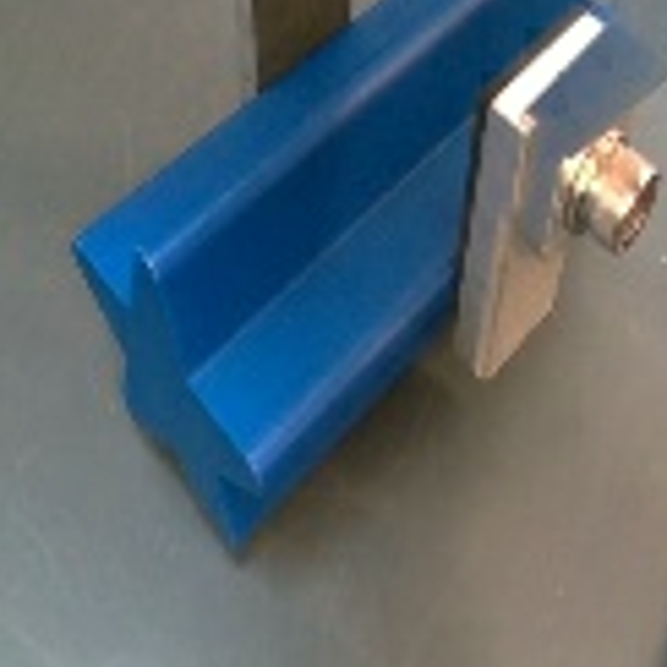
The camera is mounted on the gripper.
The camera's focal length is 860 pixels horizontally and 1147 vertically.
Depth to the spot at (35, 128), please. (Unit: m) approx. 0.185 m
Depth to the spot at (215, 183), please. (Unit: m) approx. 0.131 m
Depth to the spot at (13, 396), please. (Unit: m) approx. 0.153 m
Depth to the spot at (472, 73), please. (Unit: m) approx. 0.160 m
Depth to the spot at (440, 319), please. (Unit: m) approx. 0.143 m
Depth to the spot at (625, 166), please. (Unit: m) approx. 0.117 m
Estimate the distance that separates the spot at (123, 139) and the spot at (13, 396). (Unit: m) approx. 0.052 m
Compute the depth of the spot at (123, 139) in camera coordinates. (Unit: m) approx. 0.185 m
